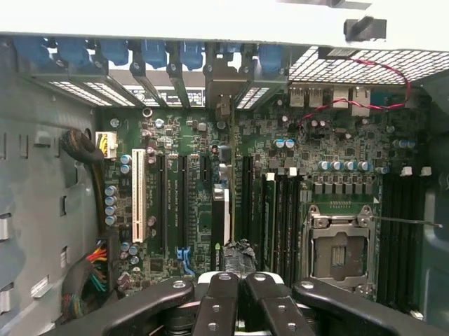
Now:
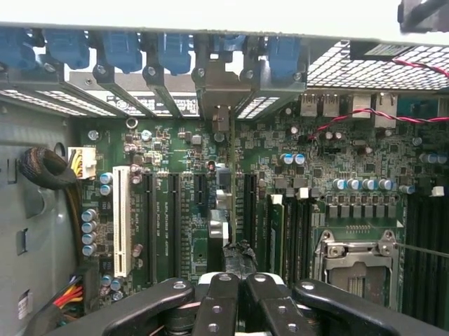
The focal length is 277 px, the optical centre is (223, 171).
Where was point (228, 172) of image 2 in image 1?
[229, 148]
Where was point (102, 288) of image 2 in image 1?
[122, 252]
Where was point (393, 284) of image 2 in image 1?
[370, 252]
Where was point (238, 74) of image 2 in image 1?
[237, 69]
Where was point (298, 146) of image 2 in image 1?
[288, 133]
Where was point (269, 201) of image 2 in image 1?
[264, 179]
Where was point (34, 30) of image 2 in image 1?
[89, 38]
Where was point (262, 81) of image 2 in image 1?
[255, 75]
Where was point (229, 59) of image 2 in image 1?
[231, 58]
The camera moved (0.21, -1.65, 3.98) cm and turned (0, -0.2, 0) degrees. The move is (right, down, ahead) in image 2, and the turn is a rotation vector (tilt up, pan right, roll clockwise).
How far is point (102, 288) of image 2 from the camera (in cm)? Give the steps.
In image 1: (122, 252)
Lens distortion: small
Corrected for the turn = (122, 252) rotated by (0, 0.2, 0) degrees = (123, 252)
Parallax in y = 252 - 288 = -36 px
Pixels from centre = 252 - 171 = 81 px
Depth = (focal length · move down - pixels from centre · move ahead) / parallax = (277 · (-1.65) - 81 · 3.98) / (-36) = (-457.05 - 322.38) / (-36) = -779.43 / (-36) = 21.7 cm
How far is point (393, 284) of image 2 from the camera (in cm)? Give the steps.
In image 1: (370, 252)
Lens distortion: small
Corrected for the turn = (370, 252) rotated by (0, 0.2, 0) degrees = (371, 252)
Parallax in y = 252 - 284 = -32 px
Pixels from centre = 252 - 171 = 81 px
Depth = (focal length · move down - pixels from centre · move ahead) / parallax = (277 · (-1.65) - 81 · 3.98) / (-32) = (-457.05 - 322.38) / (-32) = -779.43 / (-32) = 24.4 cm
